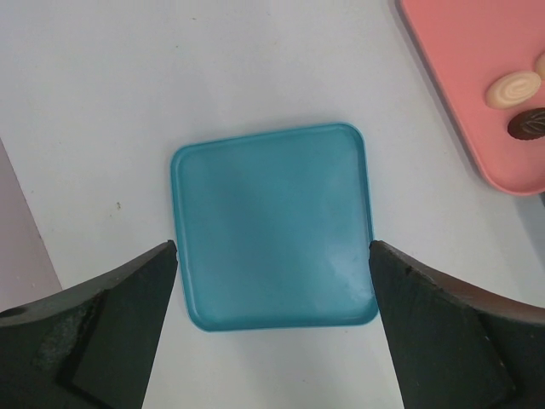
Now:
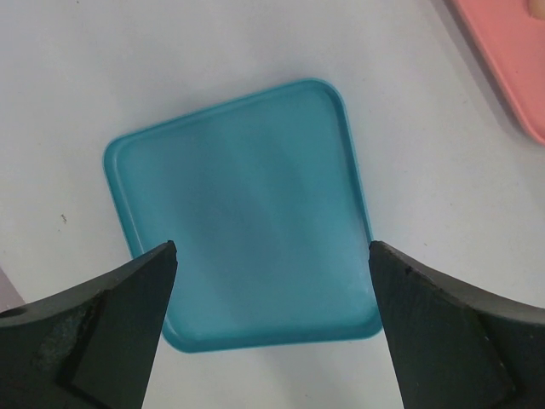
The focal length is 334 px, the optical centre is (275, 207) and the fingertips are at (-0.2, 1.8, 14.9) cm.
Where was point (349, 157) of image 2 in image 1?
[363, 182]
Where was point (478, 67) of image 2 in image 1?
[454, 132]
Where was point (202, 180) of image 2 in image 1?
[244, 187]
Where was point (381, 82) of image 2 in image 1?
[391, 132]
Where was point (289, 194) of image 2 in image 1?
[312, 206]
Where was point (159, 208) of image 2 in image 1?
[205, 205]
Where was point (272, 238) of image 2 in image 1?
[292, 238]
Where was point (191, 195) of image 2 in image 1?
[233, 197]
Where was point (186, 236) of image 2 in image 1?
[221, 230]
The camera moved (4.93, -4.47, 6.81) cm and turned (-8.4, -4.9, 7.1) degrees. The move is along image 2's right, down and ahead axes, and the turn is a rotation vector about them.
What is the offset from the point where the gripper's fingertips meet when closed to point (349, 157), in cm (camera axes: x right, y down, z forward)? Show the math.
Match in image 1: (363, 182)
Lens distortion: small
Corrected for the turn = (363, 182) rotated by (8.4, 4.9, -7.1) degrees = (390, 117)
Parallax in x = 390 - 349 = 41 px
Pixels from centre = 390 - 275 = 115 px
Depth = (focal length * move right - pixels from centre * move ahead) / parallax = (334 * 4.93 - 115 * 6.81) / 41 = (1646.62 - 783.15) / 41 = 863.47 / 41 = 21.1 cm
Right of the camera = (x - centre x) * depth / focal length = (349 - 275) * 21.1 / 334 = 4.7 cm
Down from the camera = (y - centre y) * depth / focal length = (157 - 207) * 21.1 / 334 = -3.2 cm
From the fingertips = (right, down, depth) - fingertips = (4.7, -3.2, 21.1) - (-0.2, 1.8, 14.9) = (4.9, -5.0, 6.2) cm
Between the fingers? no
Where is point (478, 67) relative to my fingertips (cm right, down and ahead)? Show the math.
Match in image 1: (454, 132)
Lens distortion: small
Corrected for the turn = (454, 132) rotated by (8.4, 4.9, -7.1) degrees = (488, 47)
Parallax in y = 47 - 67 = -20 px
Pixels from centre = 47 - 207 = -160 px
Depth = (focal length * move down - pixels from centre * move ahead) / parallax = (334 * (-4.47) - (-160) * 6.81) / (-20) = (-1492.98 - (-1089.6)) / (-20) = -403.38 / (-20) = 20.2 cm
Right of the camera ~ 12.4 cm
Down from the camera ~ -8.6 cm
From the fingertips = (right, down, depth) - fingertips = (12.4, -8.6, 20.2) - (-0.2, 1.8, 14.9) = (12.6, -10.4, 5.3) cm
Between the fingers? no
